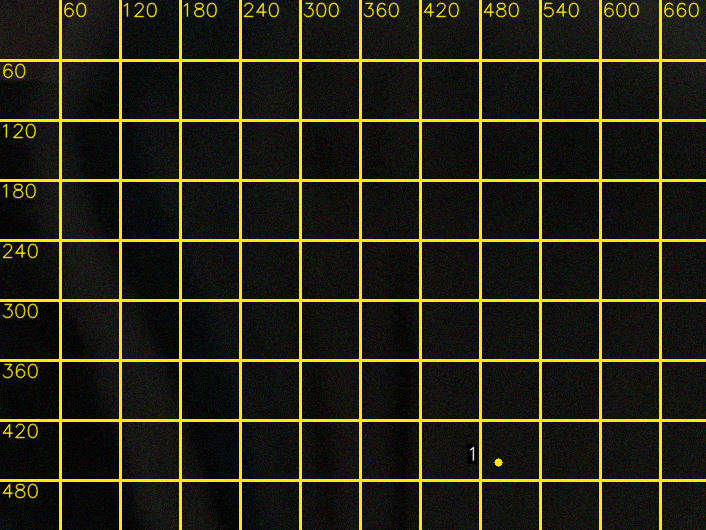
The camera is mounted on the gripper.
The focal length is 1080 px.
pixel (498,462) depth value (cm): 6.2
